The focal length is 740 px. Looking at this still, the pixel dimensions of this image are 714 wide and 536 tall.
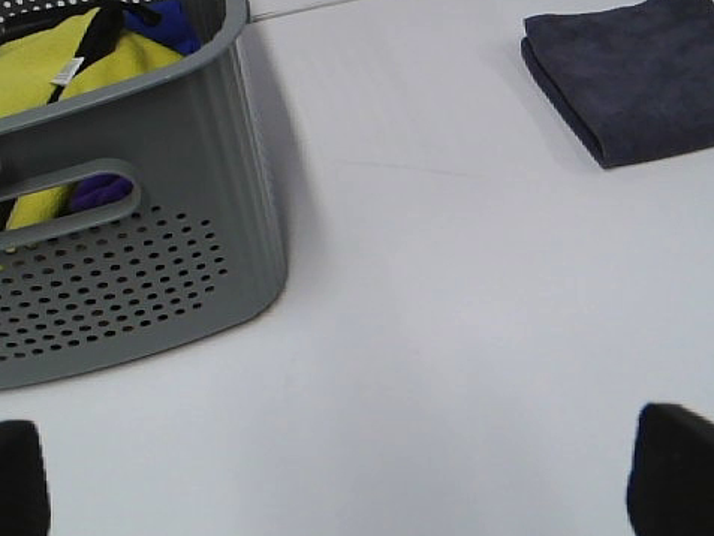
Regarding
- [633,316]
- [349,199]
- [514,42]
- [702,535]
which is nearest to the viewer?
[702,535]

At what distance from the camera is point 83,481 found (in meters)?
0.389

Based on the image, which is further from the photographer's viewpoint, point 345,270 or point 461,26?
point 461,26

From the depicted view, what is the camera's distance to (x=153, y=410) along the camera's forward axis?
0.413 meters

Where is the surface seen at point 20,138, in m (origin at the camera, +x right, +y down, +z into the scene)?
(-0.135, -0.052, 0.295)

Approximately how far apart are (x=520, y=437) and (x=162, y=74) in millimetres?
246

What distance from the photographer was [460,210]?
0.491 m

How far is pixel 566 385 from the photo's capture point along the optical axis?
1.308 ft

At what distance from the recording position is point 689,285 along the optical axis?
435 millimetres

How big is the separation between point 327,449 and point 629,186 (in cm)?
26.5

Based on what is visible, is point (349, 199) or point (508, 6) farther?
point (508, 6)

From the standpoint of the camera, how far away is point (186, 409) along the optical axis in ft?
1.352

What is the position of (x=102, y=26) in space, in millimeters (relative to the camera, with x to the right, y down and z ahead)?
(-169, -160, 487)

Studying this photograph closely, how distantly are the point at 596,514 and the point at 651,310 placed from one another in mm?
129

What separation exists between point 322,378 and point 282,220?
0.427ft

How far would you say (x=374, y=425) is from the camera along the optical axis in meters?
0.394

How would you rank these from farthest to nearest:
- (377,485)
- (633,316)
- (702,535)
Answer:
1. (633,316)
2. (377,485)
3. (702,535)

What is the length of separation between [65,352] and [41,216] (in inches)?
3.43

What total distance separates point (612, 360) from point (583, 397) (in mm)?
30

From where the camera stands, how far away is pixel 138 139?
312 millimetres

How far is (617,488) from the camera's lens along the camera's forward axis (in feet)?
1.166

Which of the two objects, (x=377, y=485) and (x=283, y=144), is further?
(x=283, y=144)

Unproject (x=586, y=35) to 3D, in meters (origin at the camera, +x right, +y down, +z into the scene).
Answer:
(0.173, -0.176, 0.569)
